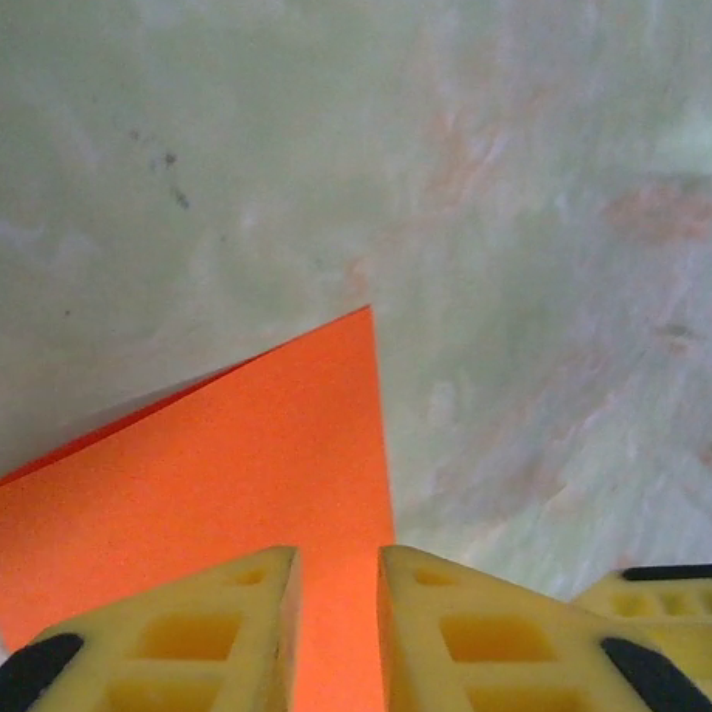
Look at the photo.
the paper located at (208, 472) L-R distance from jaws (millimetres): left 27
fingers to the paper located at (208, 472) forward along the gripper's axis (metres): 0.029
